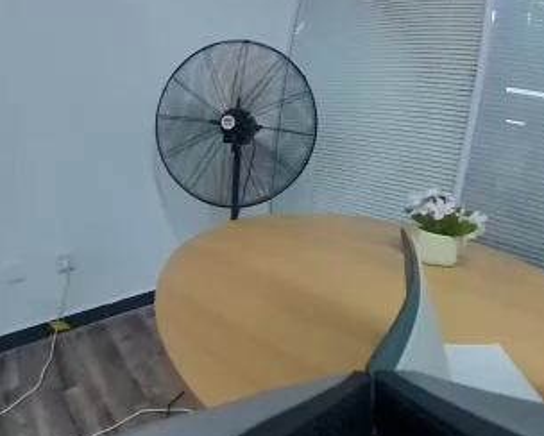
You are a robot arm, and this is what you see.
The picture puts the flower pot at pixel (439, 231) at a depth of 21.1 inches.
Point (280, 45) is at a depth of 60.6 inches.
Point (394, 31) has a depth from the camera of 40.6 inches.
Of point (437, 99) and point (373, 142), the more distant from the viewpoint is point (373, 142).
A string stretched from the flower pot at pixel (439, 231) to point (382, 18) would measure 44.9 inches.
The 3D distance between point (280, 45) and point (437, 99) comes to 40.7 inches.
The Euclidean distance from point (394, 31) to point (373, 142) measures 21.4 inches.
